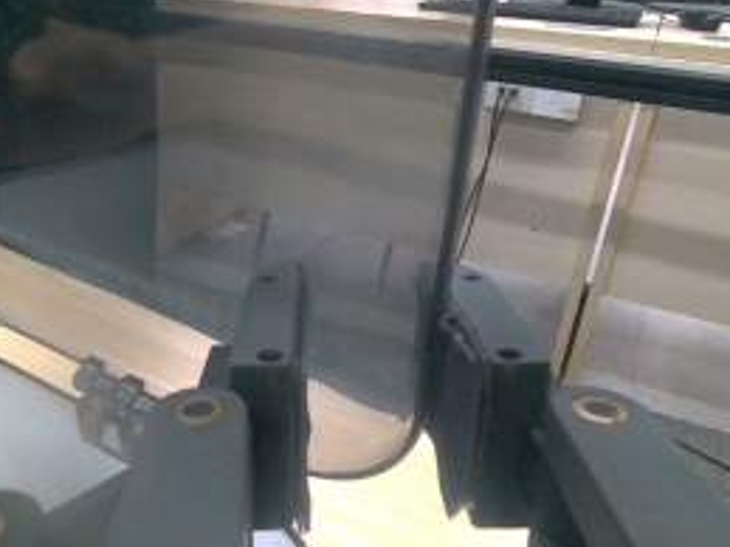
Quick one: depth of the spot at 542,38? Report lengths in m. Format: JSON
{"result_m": 1.078}
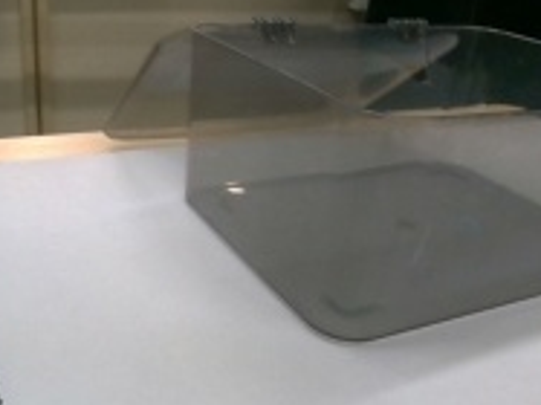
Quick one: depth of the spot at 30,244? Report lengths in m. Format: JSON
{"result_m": 0.302}
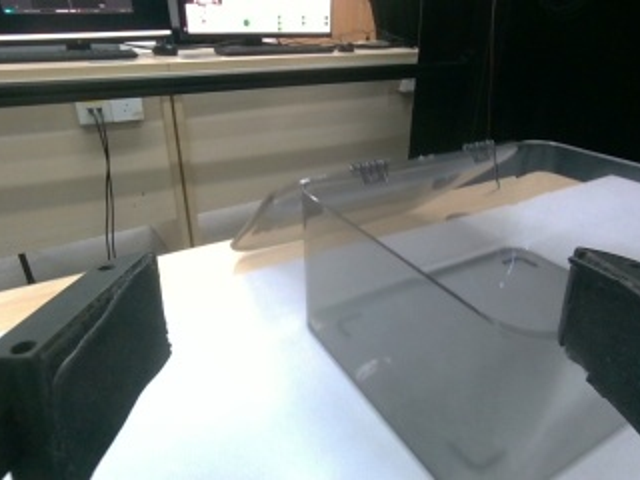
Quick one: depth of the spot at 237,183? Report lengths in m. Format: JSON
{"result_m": 1.542}
